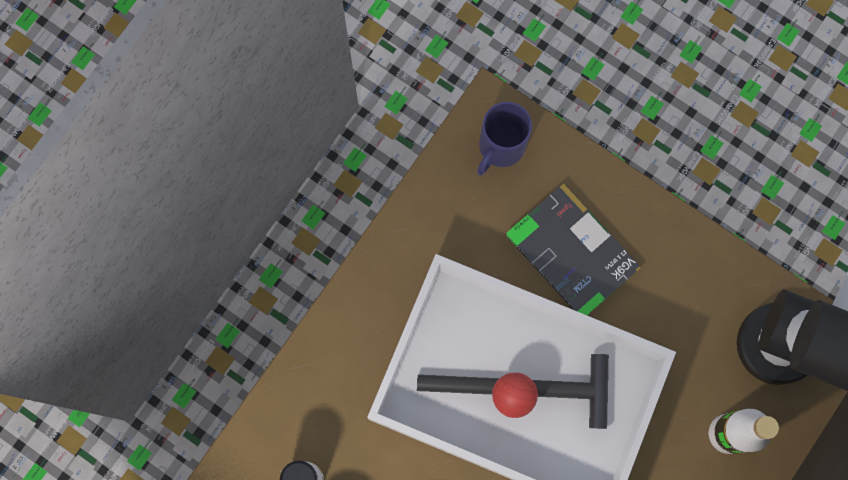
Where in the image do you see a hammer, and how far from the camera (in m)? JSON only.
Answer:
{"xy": [542, 386], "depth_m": 2.024}

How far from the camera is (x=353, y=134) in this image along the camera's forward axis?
9.830 ft

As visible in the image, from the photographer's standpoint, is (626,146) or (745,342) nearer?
(745,342)

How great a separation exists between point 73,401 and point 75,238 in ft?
1.970

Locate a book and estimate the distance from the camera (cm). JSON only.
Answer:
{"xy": [573, 250], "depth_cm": 207.5}

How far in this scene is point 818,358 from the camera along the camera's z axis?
1.639m

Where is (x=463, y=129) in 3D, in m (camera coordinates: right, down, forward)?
(0.062, -0.173, 2.122)

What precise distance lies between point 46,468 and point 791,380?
5.278 ft

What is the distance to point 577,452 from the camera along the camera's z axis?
2.032 m

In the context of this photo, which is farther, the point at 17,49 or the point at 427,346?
the point at 17,49

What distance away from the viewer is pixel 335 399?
2.047 m

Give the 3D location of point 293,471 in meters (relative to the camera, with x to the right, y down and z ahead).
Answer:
(-0.182, 0.323, 1.896)

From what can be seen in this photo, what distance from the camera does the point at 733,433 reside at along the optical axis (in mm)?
1896

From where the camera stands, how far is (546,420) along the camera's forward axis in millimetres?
2040

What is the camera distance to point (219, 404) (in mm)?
2891

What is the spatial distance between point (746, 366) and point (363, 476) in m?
0.598

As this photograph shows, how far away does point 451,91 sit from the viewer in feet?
9.891

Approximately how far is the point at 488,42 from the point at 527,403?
126.8 centimetres
